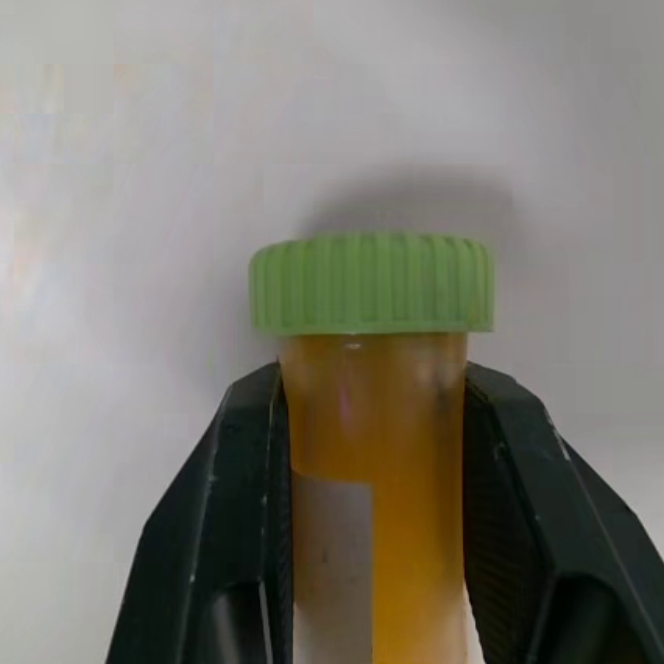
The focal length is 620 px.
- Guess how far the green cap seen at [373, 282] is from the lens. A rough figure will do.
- 8 centimetres
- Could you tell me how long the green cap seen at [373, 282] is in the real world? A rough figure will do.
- 3 centimetres
